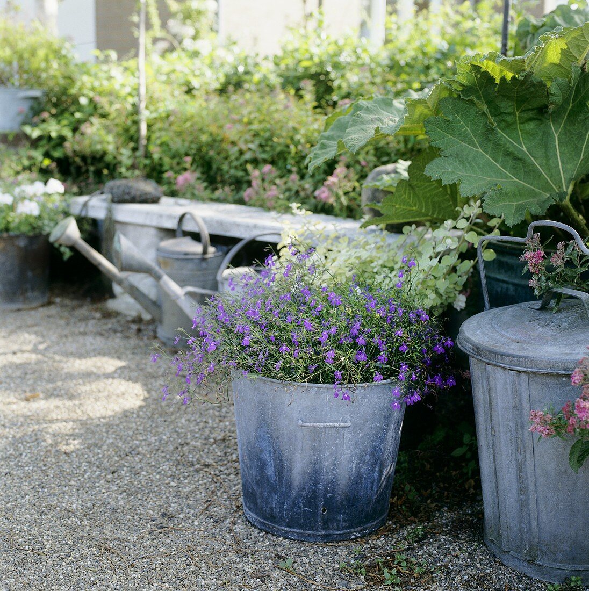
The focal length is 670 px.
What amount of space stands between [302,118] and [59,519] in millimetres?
3473

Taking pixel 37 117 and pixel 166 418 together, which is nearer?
pixel 166 418

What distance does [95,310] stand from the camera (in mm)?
5141

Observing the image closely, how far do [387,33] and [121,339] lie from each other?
4.19m

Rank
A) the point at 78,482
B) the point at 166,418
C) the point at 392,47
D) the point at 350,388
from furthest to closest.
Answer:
the point at 392,47, the point at 166,418, the point at 78,482, the point at 350,388

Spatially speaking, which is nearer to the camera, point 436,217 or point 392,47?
point 436,217

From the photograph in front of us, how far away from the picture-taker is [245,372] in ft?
6.81

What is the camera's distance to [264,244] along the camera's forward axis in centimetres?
425

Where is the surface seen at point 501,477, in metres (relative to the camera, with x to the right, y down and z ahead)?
(0.60, 0.53, 1.96)

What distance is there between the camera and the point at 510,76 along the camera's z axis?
2.07 metres

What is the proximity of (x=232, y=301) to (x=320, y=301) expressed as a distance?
444 millimetres

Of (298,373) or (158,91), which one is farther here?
(158,91)

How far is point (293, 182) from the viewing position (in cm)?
477

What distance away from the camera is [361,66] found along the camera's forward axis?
5.60 m

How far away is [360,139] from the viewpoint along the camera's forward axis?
222 cm

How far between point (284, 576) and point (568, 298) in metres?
1.20

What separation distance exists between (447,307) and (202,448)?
1201 millimetres

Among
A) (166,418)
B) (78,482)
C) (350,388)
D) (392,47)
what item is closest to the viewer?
(350,388)

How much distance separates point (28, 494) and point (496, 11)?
7.69 m

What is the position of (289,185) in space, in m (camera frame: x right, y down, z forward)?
(-0.03, -0.77, 4.71)

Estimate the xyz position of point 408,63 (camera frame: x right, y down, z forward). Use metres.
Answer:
(0.89, -1.81, 5.23)

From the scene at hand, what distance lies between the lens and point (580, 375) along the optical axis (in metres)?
1.60

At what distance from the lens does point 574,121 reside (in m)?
2.12
